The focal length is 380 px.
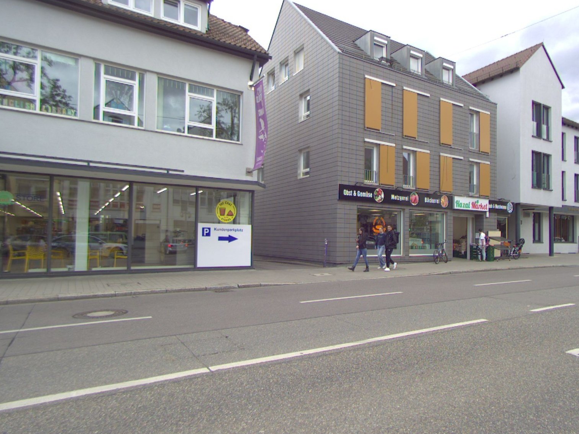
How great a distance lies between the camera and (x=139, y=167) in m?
12.5

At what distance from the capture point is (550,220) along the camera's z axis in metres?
26.1

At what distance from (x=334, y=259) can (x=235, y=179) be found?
585 cm

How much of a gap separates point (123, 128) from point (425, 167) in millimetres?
14096

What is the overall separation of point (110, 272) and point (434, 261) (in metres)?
13.7

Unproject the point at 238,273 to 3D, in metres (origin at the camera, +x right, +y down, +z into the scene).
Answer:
(-1.66, 1.76, 12.22)

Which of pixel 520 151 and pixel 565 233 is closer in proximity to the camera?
pixel 520 151

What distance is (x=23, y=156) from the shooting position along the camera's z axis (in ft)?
33.2

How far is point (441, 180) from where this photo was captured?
19.7m

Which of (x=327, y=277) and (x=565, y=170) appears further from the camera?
(x=565, y=170)

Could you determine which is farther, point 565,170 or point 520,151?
point 565,170

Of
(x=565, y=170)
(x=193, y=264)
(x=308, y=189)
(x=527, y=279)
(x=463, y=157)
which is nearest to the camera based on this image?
(x=527, y=279)

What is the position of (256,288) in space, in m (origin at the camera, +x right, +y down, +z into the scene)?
(-0.83, 1.77, 9.71)

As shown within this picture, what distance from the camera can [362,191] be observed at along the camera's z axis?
55.4 ft

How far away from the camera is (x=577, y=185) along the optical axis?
32744mm

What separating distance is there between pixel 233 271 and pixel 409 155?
11.1 metres

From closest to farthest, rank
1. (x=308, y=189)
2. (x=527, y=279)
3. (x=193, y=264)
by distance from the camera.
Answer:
1. (x=527, y=279)
2. (x=193, y=264)
3. (x=308, y=189)

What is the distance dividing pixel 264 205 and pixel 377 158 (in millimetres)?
7450

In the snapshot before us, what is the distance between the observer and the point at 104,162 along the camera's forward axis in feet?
39.4

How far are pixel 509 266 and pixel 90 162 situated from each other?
16926 millimetres

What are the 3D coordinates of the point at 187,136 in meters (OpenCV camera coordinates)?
(-3.57, -2.72, 13.36)

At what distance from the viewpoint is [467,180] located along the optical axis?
23.1m

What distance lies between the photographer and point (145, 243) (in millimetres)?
16560
